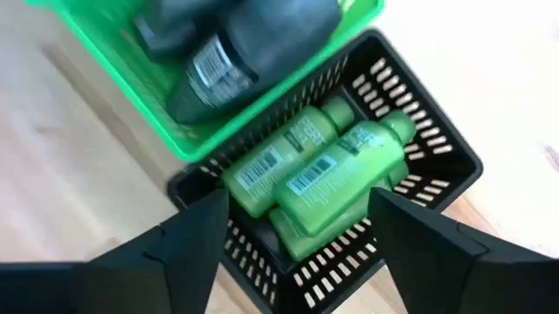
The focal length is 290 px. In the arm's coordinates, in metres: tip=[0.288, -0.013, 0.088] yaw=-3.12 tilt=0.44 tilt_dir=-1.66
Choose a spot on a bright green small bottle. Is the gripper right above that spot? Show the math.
Bright green small bottle: at (303, 244)
Spot straight below the gripper: (290, 194)
Offset right in the picture ≈ 0.009 m
Offset up in the picture ≈ -0.032 m
Picture right, in the arm's axes = (cos(yaw), sin(yaw)) = (cos(-3.12), sin(-3.12)) = (-1.000, -0.022)
Picture up, in the arm's axes = (-sin(yaw), cos(yaw)) = (0.022, -1.000)
Move = offset right × picture right + offset up × picture up = 0.009 × (-1.000, -0.022) + (-0.032) × (0.022, -1.000) = (-0.010, 0.032) m
Target = tip + move = (0.288, -0.013) + (-0.010, 0.032) = (0.278, 0.019) m
Distance to move = √((-0.010)² + 0.032²) = 0.034 m
Lined up (within 0.02 m)? 0.034 ≥ 0.02, so no
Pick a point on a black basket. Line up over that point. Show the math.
Black basket: at (307, 286)
Spot straight below the gripper: (290, 194)
Offset right in the picture ≈ 0.013 m
Offset up in the picture ≈ -0.059 m
Picture right, in the arm's axes = (cos(yaw), sin(yaw)) = (cos(-3.12), sin(-3.12)) = (-1.000, -0.022)
Picture up, in the arm's axes = (-sin(yaw), cos(yaw)) = (0.022, -1.000)
Move = offset right × picture right + offset up × picture up = 0.013 × (-1.000, -0.022) + (-0.059) × (0.022, -1.000) = (-0.014, 0.059) m
Target = tip + move = (0.288, -0.013) + (-0.014, 0.059) = (0.274, 0.046) m
Distance to move = √((-0.014)² + 0.059²) = 0.061 m
Lined up already (within 0.02 m)? 0.061 ≥ 0.02, so no
